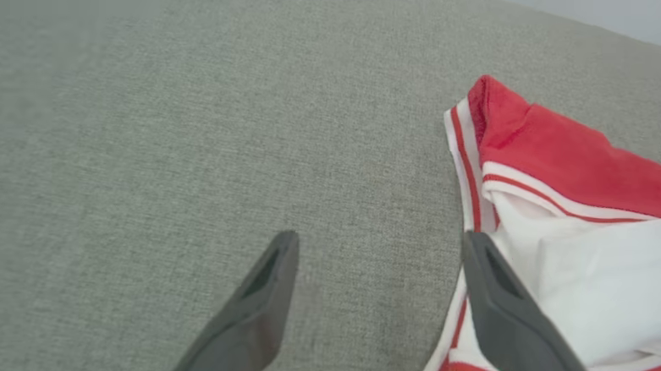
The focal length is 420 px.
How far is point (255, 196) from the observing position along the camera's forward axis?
17.8 cm

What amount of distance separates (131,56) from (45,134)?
62 millimetres

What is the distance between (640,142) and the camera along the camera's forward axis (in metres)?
0.225

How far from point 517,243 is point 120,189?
0.519ft

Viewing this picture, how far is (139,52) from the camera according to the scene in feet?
0.754

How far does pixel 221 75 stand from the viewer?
0.730 feet

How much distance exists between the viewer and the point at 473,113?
190mm

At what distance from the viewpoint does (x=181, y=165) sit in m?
0.185

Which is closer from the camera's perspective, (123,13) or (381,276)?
(381,276)

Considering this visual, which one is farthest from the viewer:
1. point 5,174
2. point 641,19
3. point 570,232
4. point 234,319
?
point 641,19

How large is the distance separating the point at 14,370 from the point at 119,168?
0.081 m

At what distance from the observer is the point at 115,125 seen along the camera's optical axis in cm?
19.6

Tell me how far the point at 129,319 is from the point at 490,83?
0.561 ft

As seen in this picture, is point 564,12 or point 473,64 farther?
point 564,12

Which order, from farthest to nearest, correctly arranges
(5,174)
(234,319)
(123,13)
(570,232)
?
(123,13) > (5,174) > (570,232) > (234,319)

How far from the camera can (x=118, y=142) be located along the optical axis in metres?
0.190

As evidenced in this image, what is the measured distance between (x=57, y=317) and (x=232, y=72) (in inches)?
5.40

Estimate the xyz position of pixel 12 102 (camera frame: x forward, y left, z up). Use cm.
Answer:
(20.2, 14.7, 3.8)

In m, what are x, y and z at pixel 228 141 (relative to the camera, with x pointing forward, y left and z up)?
(0.194, 0.046, 0.020)

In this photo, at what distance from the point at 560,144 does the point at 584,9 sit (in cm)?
43.9

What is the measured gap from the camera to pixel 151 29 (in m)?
0.245

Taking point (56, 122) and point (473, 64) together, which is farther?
point (473, 64)

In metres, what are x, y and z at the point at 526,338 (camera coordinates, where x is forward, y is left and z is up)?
(0.070, -0.035, -0.028)
